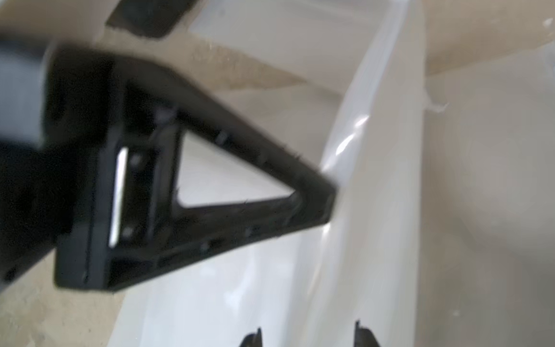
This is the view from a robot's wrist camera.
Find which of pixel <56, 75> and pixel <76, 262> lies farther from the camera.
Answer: pixel <76, 262>
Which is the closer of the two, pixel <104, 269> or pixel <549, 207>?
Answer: pixel <104, 269>
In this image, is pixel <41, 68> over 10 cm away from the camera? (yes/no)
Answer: no
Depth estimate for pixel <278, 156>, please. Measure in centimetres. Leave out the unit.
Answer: 11.0
